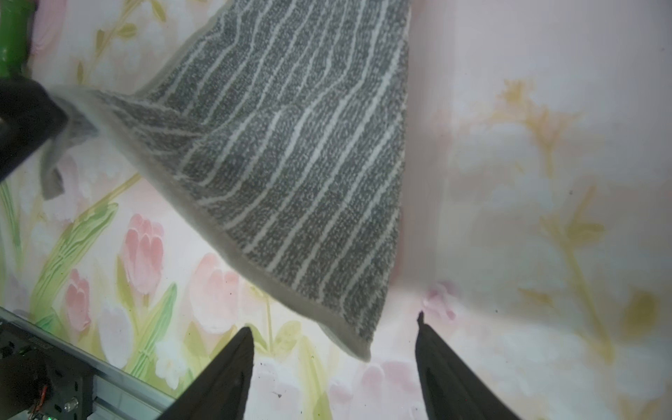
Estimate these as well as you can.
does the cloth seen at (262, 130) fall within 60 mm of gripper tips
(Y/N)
N
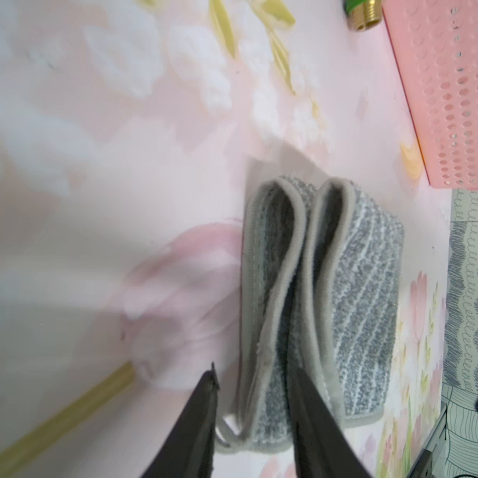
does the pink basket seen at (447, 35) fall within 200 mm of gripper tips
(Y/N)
N
